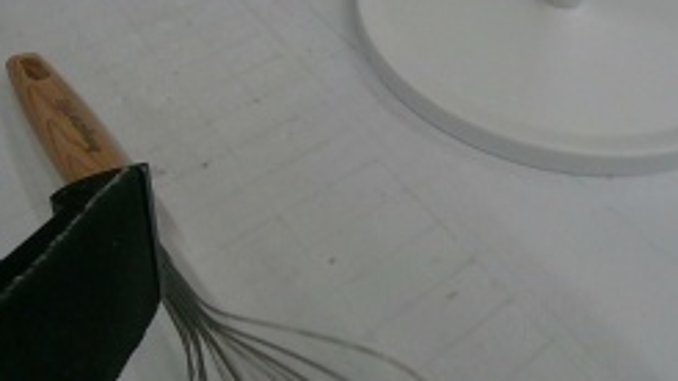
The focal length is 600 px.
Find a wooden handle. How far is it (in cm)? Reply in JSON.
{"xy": [84, 153], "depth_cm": 21.7}
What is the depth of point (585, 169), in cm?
24.0
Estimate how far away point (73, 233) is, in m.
0.070
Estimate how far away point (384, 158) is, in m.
0.245
